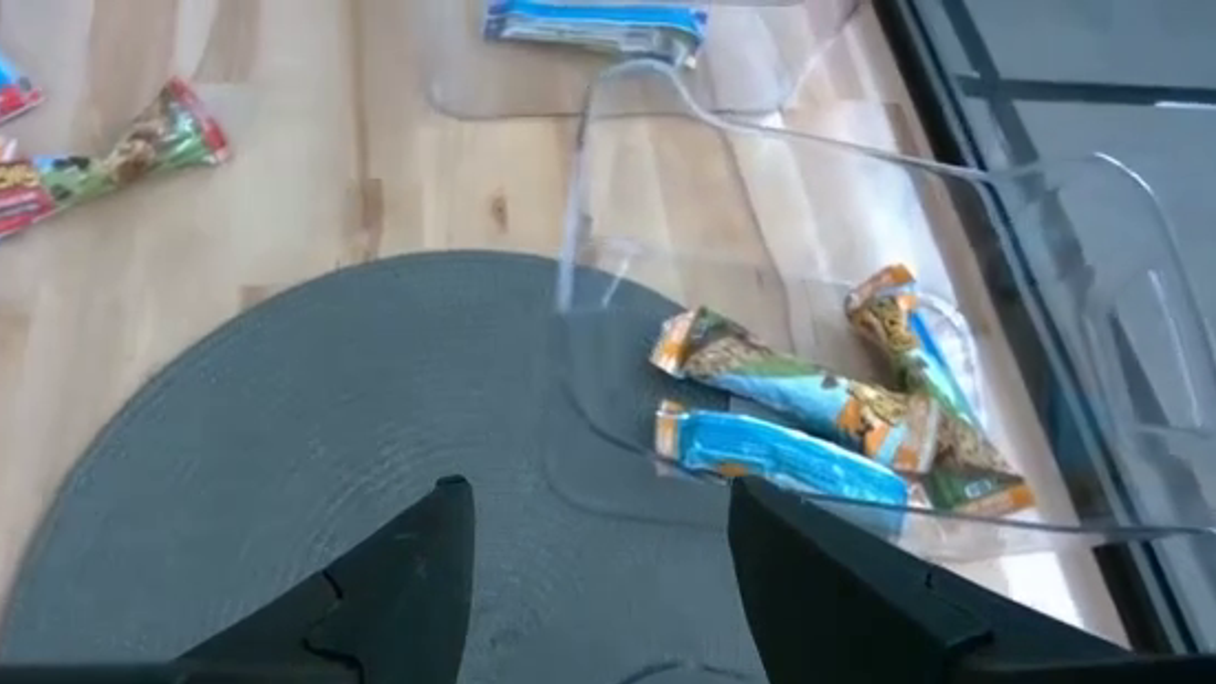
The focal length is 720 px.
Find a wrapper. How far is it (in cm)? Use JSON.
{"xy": [875, 420], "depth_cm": 32.8}
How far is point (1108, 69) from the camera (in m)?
1.946
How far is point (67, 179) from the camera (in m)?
0.325
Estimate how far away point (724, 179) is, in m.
0.414
